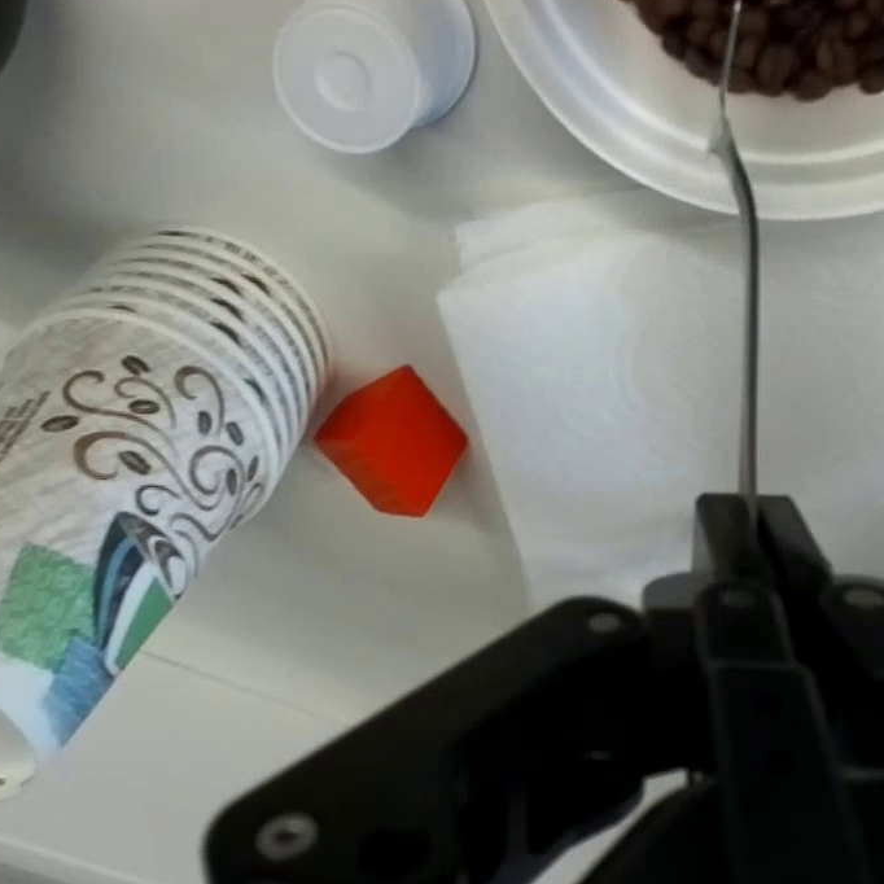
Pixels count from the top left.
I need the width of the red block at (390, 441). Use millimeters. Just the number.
49
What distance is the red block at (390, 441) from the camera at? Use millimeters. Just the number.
337
